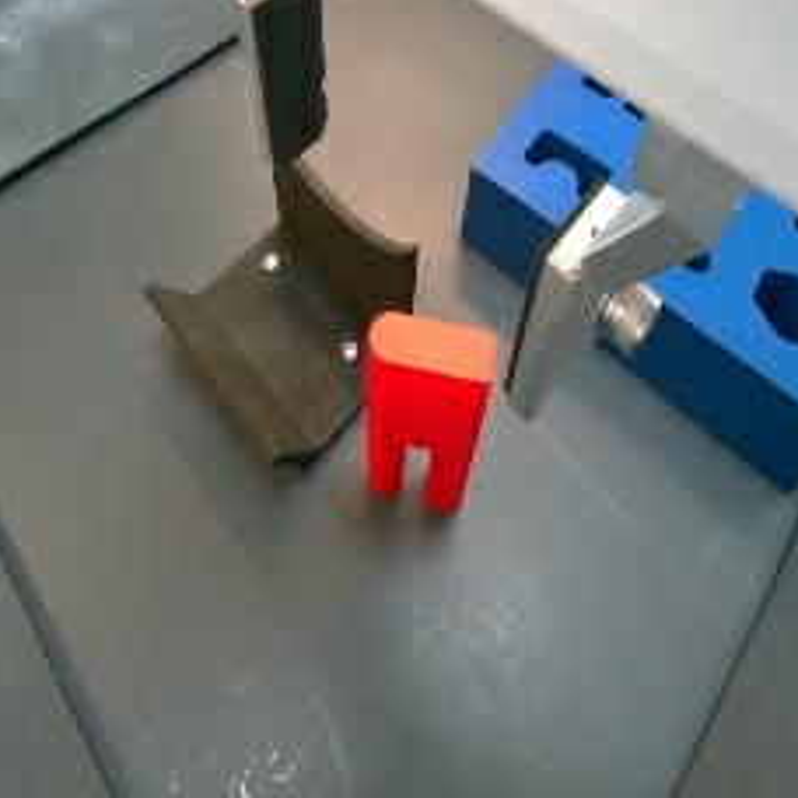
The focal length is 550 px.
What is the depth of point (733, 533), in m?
0.29
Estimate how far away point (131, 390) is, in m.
0.33
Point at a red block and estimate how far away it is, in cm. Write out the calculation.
Pixel: (428, 379)
Edge pixels: (368, 400), (478, 424)
Span in the image = √((478 − 368)² + (424 − 400)²) = 113 px
Physical span ≈ 4.8 cm
Depth = focal length × physical span ÷ span in the image = 550 × 4.8 ÷ 113 = 23.4 cm
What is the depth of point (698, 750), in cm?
24.3
